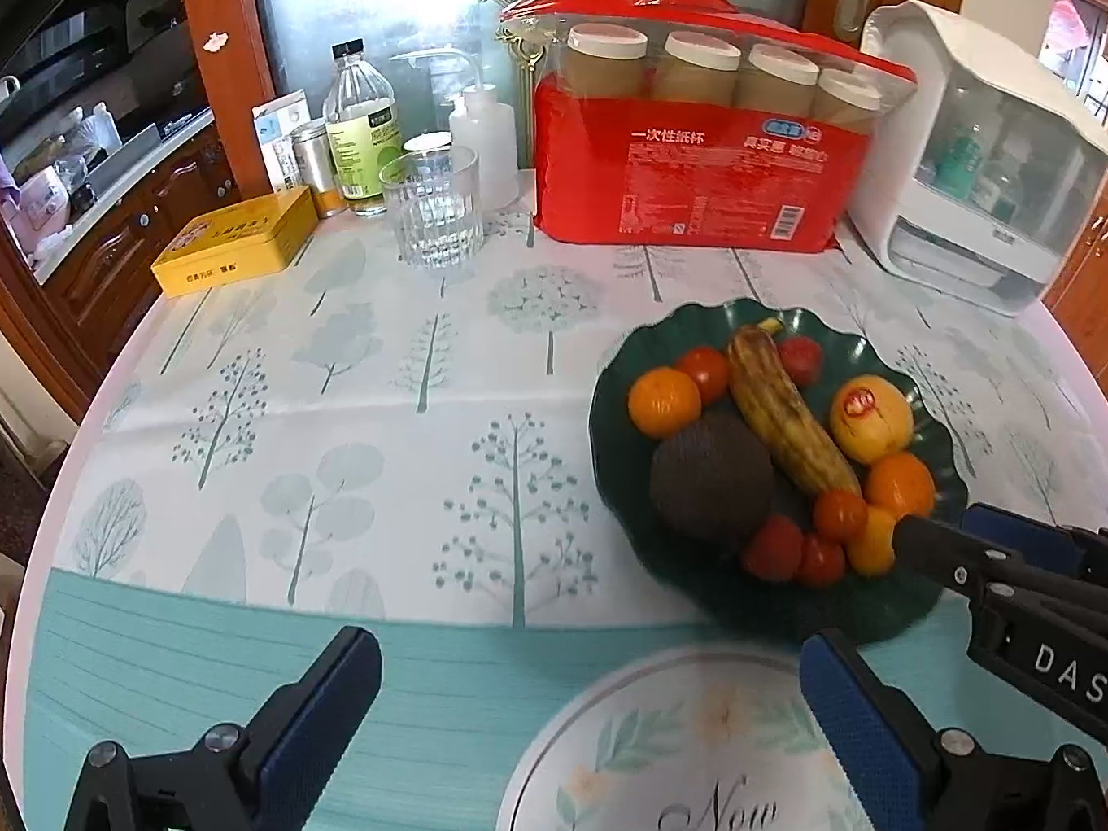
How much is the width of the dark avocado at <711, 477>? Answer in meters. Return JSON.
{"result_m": 0.059}
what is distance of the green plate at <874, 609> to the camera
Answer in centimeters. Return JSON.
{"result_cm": 22.8}
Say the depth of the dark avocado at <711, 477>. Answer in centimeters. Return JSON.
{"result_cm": 21.6}
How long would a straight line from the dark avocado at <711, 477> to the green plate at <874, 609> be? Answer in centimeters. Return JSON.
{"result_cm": 11.9}
